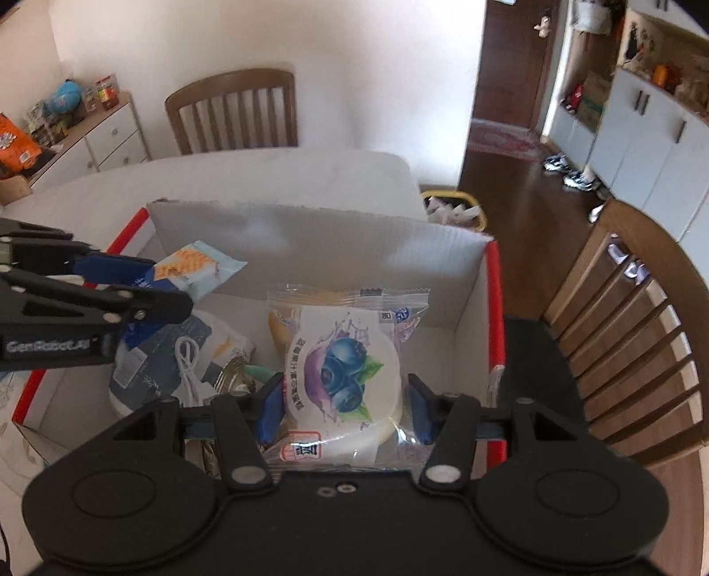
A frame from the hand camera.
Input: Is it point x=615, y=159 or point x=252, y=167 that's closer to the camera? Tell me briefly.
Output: Closer: point x=252, y=167
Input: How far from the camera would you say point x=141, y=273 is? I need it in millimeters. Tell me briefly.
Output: Somewhere near 176 mm.
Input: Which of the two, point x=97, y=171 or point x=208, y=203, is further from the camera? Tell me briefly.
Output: Point x=97, y=171.
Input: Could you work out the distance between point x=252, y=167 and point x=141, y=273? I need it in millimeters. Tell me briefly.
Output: 354 mm
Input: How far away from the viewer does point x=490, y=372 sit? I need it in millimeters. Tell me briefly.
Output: Depth: 150 mm.
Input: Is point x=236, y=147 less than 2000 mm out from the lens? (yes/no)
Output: yes
